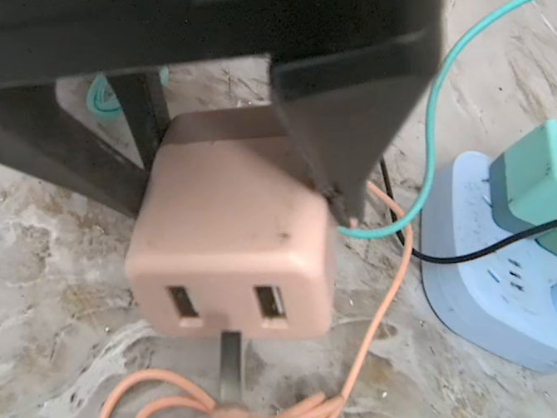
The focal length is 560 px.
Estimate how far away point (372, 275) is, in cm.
28.5
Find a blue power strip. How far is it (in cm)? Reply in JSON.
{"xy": [518, 301], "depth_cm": 27.4}
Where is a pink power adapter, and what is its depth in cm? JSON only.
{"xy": [229, 253], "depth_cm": 10.5}
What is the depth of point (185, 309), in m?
0.117
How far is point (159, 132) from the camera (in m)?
0.138
